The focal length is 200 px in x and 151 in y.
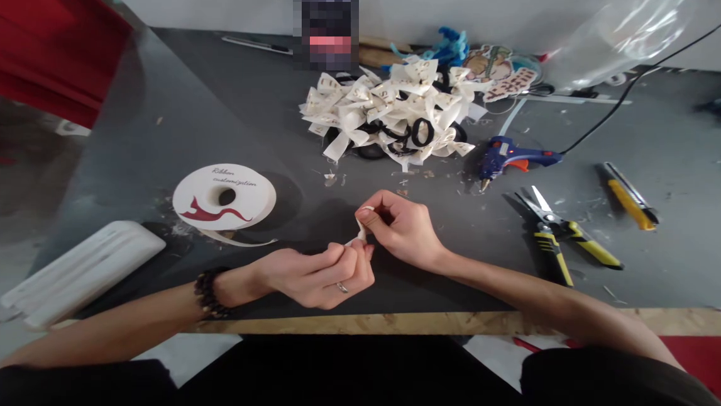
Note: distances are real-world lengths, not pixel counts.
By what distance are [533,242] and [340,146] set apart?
352 millimetres

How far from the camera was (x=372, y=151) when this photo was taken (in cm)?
31.0

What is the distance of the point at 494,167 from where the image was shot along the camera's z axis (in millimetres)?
300

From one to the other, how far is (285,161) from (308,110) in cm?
10.4

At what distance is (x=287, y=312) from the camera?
0.264 meters

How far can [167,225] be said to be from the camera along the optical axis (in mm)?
270

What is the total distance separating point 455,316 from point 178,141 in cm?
51.8

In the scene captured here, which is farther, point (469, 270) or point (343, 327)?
point (343, 327)

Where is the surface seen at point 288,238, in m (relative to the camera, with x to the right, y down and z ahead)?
(-0.099, 0.064, 0.274)

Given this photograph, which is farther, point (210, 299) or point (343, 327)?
point (343, 327)

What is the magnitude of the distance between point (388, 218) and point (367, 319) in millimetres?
181

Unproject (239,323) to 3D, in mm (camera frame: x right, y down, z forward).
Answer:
(-156, 205, 260)

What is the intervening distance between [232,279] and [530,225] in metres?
0.419

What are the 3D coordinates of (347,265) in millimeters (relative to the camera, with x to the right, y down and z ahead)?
(-12, 74, 179)

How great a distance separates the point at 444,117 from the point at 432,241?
22.2 cm

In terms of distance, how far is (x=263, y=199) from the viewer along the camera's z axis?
257mm

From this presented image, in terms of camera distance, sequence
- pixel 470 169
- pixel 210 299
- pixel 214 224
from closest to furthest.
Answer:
pixel 210 299, pixel 214 224, pixel 470 169

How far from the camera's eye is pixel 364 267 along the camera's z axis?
19.9cm

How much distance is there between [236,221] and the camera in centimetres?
25.0

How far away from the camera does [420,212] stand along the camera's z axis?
0.225m

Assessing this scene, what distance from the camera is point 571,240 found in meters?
0.315

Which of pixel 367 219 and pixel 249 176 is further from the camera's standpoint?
pixel 249 176

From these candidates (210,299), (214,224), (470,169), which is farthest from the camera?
(470,169)
